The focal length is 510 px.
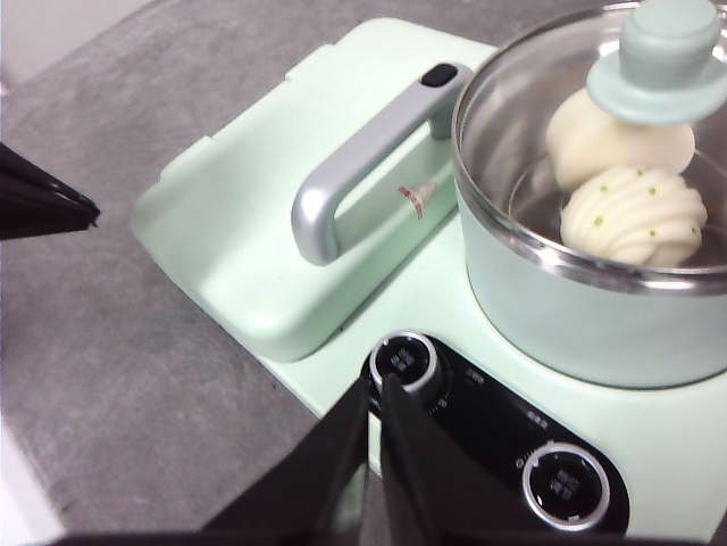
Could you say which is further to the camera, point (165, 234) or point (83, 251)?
point (83, 251)

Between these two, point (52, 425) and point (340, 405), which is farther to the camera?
point (52, 425)

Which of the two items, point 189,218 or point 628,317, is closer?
point 628,317

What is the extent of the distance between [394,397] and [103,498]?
0.290 meters

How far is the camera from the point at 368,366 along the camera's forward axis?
0.254 m

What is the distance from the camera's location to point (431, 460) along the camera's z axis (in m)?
0.083

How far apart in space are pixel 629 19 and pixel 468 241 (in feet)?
0.353

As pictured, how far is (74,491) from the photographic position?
0.321 metres

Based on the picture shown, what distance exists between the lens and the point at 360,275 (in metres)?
0.277

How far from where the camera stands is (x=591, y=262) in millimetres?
178

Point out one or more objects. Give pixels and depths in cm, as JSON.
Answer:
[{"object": "ridged bun", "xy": [634, 214], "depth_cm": 21.1}, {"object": "smooth bun", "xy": [584, 137], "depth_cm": 24.2}]

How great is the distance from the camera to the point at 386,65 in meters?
0.365

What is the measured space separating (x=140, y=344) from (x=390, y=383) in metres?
0.316

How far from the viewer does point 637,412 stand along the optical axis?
228mm

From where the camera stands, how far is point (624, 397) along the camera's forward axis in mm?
233

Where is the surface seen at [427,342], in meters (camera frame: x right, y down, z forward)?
(0.026, 0.034, 0.246)

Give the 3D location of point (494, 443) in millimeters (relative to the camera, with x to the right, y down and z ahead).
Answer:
(55, 77, 231)

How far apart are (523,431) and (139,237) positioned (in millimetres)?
258
